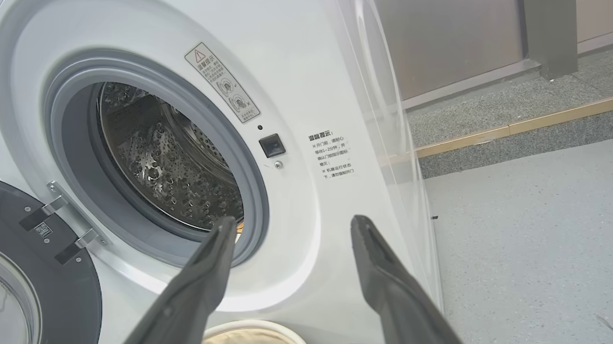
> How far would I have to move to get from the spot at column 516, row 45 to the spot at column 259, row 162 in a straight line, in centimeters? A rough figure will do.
It comes to 107 cm.
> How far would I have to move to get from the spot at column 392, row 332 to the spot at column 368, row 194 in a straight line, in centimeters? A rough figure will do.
It comes to 21 cm.
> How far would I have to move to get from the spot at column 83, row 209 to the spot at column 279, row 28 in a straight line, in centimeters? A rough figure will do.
It comes to 46 cm.
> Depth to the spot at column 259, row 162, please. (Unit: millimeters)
Depth: 314 mm.
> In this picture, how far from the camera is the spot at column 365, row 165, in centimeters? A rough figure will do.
It's about 26 cm away.
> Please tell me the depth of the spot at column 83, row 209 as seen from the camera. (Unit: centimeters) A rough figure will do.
46 cm.
